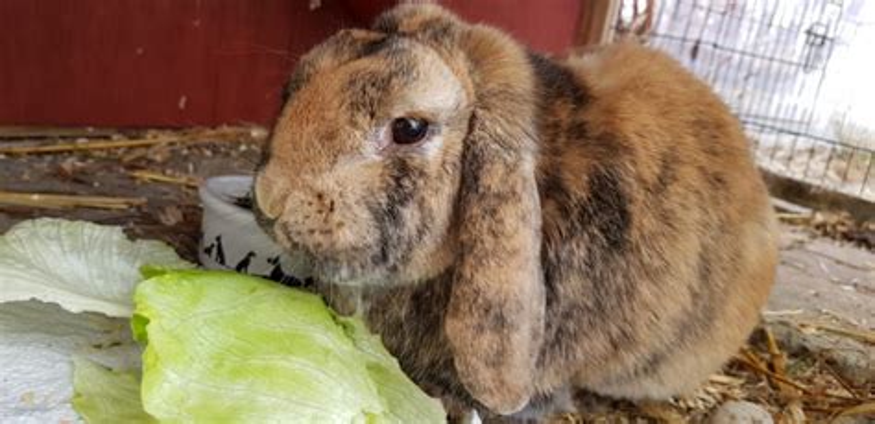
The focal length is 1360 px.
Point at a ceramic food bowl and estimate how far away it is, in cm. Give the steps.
Location: (242, 235)
Edges: (202, 185), (290, 284)
Span in pixels = √((290 - 202)² + (284 - 185)²) = 132 px
Real span ≈ 6.5 cm
Depth = focal length · real span / span in pixels = 1360 · 6.5 / 132 = 67.0 cm
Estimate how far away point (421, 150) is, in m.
0.53
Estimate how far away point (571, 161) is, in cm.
57.0
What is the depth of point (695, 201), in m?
0.59
